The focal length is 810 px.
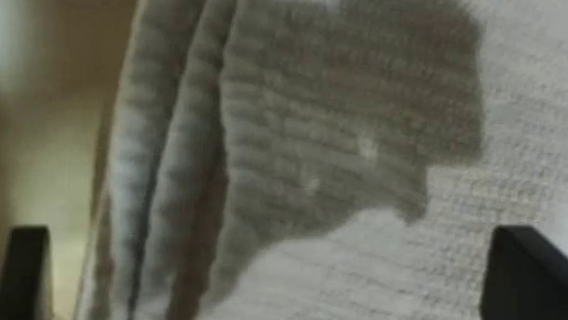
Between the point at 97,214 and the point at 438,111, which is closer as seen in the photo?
the point at 97,214

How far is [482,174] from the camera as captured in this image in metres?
0.212

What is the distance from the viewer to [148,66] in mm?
177

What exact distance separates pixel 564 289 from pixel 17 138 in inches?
4.27

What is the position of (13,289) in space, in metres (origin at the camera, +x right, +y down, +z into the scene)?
(-0.043, 0.021, 0.125)

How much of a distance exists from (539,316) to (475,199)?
0.062 metres

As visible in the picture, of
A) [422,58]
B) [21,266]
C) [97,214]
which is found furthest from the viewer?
[422,58]

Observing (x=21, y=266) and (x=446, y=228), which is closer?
(x=21, y=266)

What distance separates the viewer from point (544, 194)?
21.7 centimetres

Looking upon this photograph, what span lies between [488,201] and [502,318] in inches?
2.00

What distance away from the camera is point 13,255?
0.136 m

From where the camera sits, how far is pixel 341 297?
7.71 inches

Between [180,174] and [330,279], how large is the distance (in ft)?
0.146

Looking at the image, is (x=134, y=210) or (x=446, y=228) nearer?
(x=134, y=210)

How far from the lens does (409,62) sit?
7.92 inches

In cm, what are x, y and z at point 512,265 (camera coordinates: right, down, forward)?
(4.2, 2.0, 16.2)

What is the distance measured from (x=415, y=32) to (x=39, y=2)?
0.089 metres

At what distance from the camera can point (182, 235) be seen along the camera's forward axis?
177mm

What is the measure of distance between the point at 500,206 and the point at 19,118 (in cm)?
11.9

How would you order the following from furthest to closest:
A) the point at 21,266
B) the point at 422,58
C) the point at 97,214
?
the point at 422,58 → the point at 97,214 → the point at 21,266

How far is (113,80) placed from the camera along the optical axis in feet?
0.589

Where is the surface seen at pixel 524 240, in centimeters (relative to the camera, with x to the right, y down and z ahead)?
(4.3, 1.5, 16.2)

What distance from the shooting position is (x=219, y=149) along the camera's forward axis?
0.595 ft
